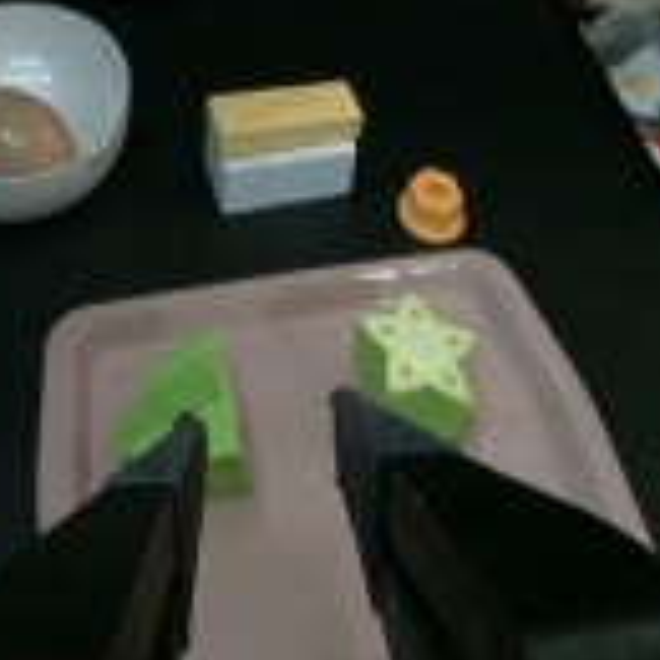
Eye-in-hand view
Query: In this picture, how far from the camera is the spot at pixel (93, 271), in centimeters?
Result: 36.8 cm
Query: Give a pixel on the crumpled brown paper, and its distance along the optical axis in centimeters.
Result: not visible
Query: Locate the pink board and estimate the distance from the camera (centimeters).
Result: (515, 398), 35.9 cm
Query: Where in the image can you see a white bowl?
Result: (68, 68)
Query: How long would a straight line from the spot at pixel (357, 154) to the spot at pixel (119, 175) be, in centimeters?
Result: 12.9 cm
